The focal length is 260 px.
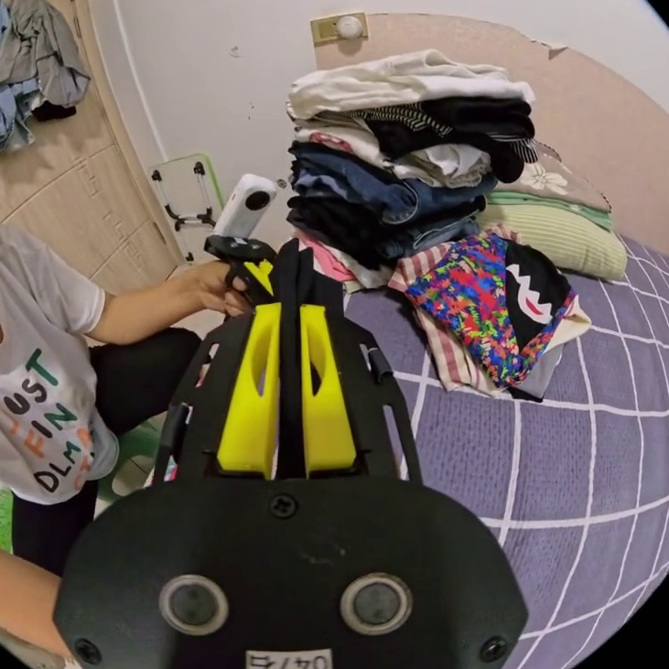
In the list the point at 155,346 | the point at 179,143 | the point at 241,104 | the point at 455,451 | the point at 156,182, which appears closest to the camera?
the point at 455,451

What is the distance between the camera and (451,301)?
432mm

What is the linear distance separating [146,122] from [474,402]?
2.03 metres

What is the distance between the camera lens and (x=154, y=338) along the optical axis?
1.639 feet

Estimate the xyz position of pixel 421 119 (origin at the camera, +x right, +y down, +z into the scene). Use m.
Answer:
(0.136, -0.299, 0.278)

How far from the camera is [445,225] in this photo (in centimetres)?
47.3

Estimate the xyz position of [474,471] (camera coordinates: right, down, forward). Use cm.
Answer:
(23.3, 22.6, 36.2)

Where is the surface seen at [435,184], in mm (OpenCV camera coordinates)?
(172, -239, 363)

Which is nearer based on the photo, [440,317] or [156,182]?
[440,317]

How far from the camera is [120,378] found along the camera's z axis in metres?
0.47

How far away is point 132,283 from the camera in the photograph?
1.46 metres

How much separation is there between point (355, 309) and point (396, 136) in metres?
0.35

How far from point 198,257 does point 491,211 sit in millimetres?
1946

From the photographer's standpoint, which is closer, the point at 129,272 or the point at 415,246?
the point at 415,246

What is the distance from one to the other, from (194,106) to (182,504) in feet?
5.34

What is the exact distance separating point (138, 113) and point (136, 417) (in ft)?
5.72

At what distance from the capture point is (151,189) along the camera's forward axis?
4.433 ft

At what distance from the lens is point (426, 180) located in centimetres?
36.0

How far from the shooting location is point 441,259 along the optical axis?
0.49 meters

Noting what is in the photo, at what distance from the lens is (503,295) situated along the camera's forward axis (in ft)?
1.37

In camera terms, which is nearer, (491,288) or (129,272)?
(491,288)

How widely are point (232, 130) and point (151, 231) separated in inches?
41.24

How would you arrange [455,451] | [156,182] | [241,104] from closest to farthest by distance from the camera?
[455,451], [241,104], [156,182]
